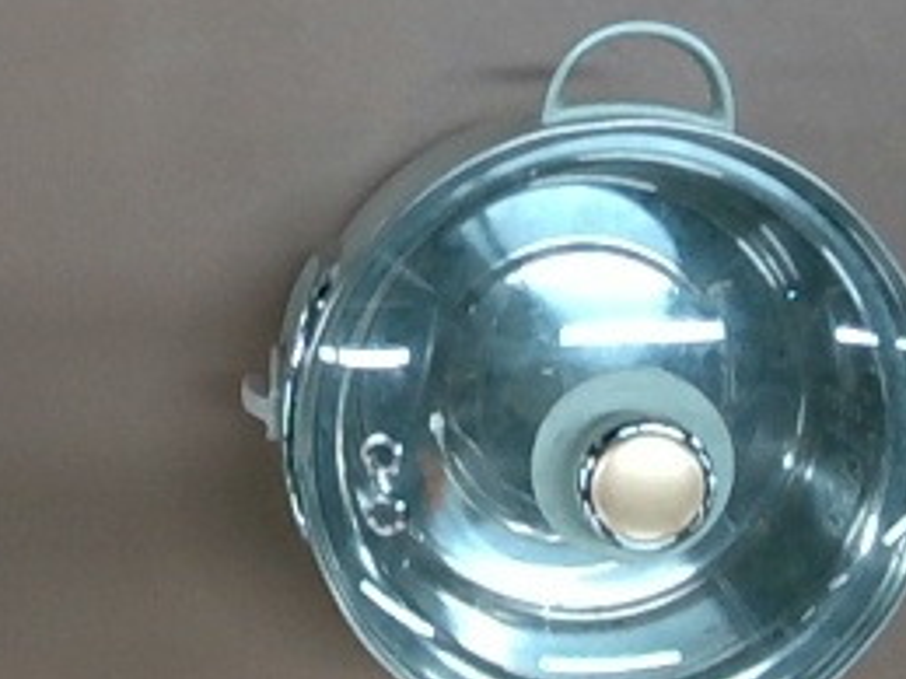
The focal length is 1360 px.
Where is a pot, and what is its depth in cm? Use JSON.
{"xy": [620, 474], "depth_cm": 44.6}
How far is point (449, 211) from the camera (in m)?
0.494
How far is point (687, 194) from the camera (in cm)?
53.4
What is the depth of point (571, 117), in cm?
49.7
